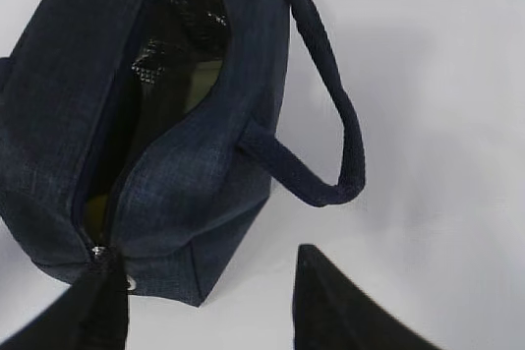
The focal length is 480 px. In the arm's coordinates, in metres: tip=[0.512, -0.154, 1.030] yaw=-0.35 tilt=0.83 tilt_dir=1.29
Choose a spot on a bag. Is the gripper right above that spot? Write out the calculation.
Bag: at (169, 55)
Where the gripper would land: (229, 345)
Offset right in the image: about -0.048 m
Offset up in the image: about 0.257 m
Image right, in the arm's axes = (cos(yaw), sin(yaw)) = (cos(-0.35), sin(-0.35)) = (0.939, -0.343)
Image up, in the arm's axes = (-sin(yaw), cos(yaw)) = (0.343, 0.939)
Move = offset right * image right + offset up * image up = -0.048 * (0.939, -0.343) + 0.257 * (0.343, 0.939) = (0.043, 0.258) m
Target = tip + move = (0.512, -0.154) + (0.043, 0.258) = (0.555, 0.104) m
Length of the move = sqrt(0.043^2 + 0.258^2) = 0.262 m
Lined up (within 0.02 m)? 0.262 >= 0.02, so no
